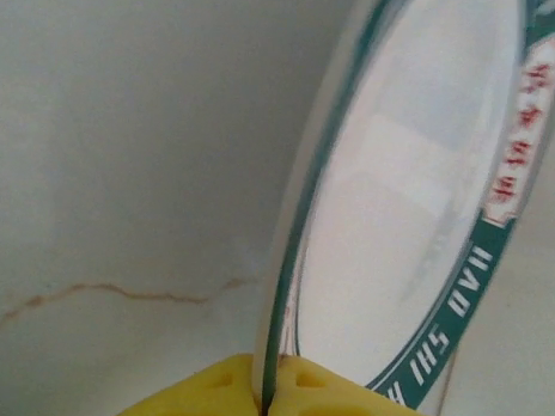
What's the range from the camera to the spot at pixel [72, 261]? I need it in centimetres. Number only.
7.9
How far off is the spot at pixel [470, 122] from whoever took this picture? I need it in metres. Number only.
0.180
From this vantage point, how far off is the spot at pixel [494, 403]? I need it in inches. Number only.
8.2
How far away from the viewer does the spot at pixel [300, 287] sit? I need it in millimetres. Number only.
125
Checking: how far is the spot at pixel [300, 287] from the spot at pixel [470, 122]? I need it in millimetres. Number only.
101
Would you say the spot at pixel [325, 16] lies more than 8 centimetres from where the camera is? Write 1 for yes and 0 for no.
1
